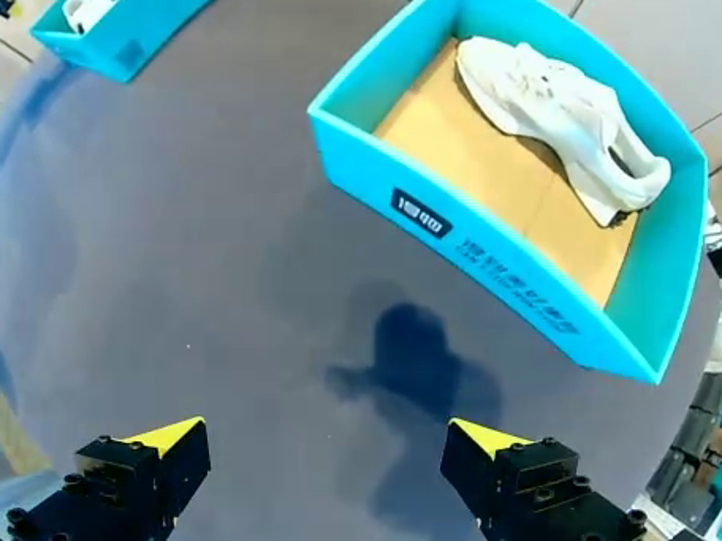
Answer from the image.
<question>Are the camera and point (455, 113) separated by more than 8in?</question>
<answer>Yes</answer>
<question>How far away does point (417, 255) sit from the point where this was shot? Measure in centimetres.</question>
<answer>Approx. 35.0cm</answer>
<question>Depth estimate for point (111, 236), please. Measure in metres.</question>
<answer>Approx. 0.358m</answer>
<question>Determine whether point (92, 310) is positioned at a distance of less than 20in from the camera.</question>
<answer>Yes</answer>
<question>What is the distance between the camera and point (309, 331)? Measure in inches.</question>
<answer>Approx. 13.4in</answer>
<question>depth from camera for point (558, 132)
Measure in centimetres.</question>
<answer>Approx. 29.5cm</answer>
